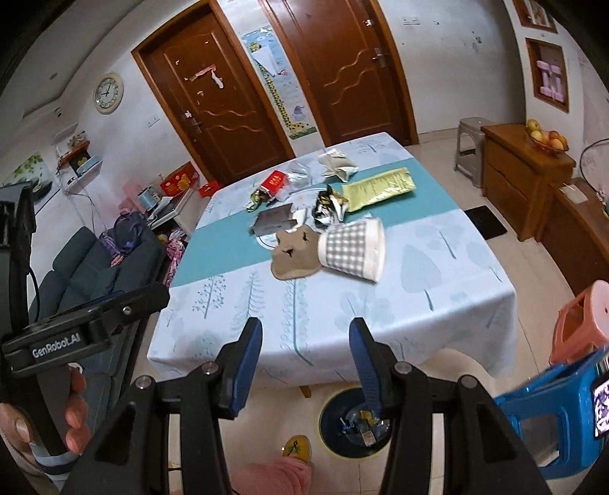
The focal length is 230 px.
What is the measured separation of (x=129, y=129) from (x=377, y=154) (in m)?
2.467

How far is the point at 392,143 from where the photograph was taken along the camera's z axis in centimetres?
58.4

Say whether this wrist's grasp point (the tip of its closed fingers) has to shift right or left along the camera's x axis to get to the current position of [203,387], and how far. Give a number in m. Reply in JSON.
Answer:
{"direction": "left", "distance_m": 0.035}

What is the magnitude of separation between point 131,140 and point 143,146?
17.6 centimetres

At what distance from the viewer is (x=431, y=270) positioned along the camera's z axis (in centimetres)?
29.1

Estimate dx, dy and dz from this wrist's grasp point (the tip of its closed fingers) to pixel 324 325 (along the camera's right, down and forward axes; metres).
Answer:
(0.026, 0.047, 0.174)

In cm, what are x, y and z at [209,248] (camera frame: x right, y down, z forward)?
(-24.1, -3.7, 55.8)

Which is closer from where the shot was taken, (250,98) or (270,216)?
(270,216)

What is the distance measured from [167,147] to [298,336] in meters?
2.391

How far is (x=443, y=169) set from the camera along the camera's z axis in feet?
4.915

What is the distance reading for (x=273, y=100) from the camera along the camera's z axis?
1.631m

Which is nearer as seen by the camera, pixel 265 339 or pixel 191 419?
pixel 191 419

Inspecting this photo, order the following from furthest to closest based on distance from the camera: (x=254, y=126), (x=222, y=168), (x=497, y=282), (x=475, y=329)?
(x=222, y=168) → (x=254, y=126) → (x=475, y=329) → (x=497, y=282)

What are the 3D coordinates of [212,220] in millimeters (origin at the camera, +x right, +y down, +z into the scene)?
(-281, -128, 663)

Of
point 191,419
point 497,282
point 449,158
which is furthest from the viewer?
point 449,158

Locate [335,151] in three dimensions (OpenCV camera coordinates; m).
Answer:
(0.071, -0.259, 0.500)

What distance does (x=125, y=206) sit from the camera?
2.101 metres

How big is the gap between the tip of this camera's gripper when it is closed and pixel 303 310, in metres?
0.206

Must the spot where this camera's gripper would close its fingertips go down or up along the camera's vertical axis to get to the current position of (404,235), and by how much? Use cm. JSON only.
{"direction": "up", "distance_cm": 7.9}

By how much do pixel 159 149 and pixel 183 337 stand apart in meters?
2.283

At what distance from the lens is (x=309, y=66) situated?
1.523 m

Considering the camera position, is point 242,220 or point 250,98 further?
point 250,98

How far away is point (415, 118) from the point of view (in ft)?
5.703

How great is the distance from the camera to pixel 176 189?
75.93 inches

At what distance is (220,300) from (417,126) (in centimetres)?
232.6

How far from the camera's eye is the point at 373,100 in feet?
5.826

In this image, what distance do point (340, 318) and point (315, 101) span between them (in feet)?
6.485
